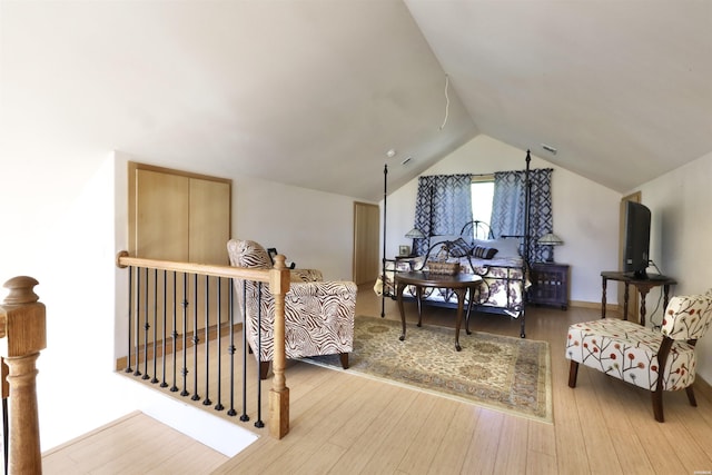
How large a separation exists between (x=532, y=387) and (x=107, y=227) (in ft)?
11.5

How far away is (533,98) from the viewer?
2895 millimetres

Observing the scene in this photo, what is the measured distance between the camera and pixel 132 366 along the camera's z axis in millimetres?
2768

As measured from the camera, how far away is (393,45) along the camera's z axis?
280cm

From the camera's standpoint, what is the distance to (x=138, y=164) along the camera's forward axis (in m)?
2.78

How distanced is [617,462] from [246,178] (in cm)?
383

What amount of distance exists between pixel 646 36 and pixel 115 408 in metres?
4.20

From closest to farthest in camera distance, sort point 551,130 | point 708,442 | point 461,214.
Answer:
point 708,442
point 551,130
point 461,214

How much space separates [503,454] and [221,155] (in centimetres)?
327

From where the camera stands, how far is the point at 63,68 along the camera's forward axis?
1936 mm

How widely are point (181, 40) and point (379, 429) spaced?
2632 mm

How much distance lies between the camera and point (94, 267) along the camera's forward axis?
8.96 ft

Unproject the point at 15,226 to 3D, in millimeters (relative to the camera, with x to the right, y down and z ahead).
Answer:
(-2533, -83, 2445)

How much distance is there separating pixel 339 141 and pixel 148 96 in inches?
83.0

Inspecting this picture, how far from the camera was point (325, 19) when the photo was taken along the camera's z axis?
2.29m

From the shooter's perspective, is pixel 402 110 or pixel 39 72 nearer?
pixel 39 72

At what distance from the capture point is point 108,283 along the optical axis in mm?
2699

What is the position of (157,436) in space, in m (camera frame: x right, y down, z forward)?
(-1.34, 1.34, 2.22)

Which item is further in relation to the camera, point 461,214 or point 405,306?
point 461,214

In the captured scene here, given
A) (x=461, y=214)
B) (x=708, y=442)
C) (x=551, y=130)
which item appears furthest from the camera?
(x=461, y=214)

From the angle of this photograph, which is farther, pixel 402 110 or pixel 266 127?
pixel 402 110

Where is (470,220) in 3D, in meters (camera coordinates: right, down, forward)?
(2.00, -0.29, 5.77)

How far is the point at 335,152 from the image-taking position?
13.8 ft
